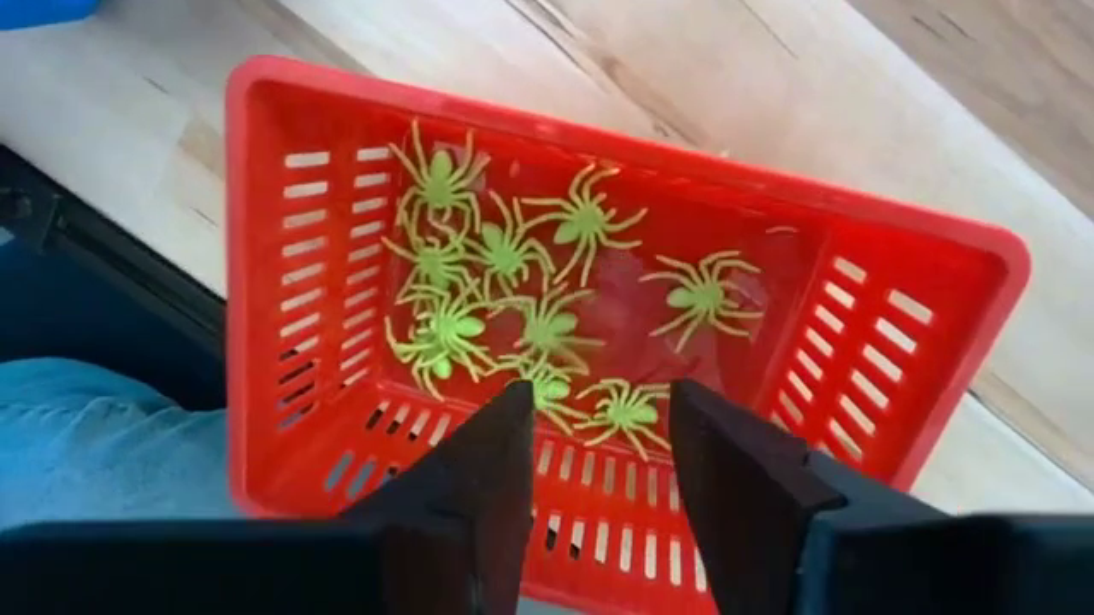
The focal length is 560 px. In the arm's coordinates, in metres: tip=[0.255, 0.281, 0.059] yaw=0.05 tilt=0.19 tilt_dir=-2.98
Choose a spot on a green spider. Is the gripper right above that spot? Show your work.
Green spider: at (701, 298)
Where the gripper would land: (632, 292)
Error right in the image ≈ 0.020 m
Error up in the image ≈ 0.000 m
Image right, in the arm's axes = (cos(yaw), sin(yaw)) = (cos(0.05), sin(0.05)) = (0.999, 0.050)
Image up, in the arm's axes = (-sin(yaw), cos(yaw)) = (-0.050, 0.999)
Move = error right × image right + error up × image up = 0.020 × (0.999, 0.050) + 0.000 × (-0.050, 0.999) = (0.020, 0.001) m
Target = tip + move = (0.255, 0.281) + (0.020, 0.001) = (0.275, 0.282) m
Length of the move = √(0.020² + 0.001²) = 0.02002 m
Lined up (within 0.02 m)? 0.02002 ≥ 0.02, so no
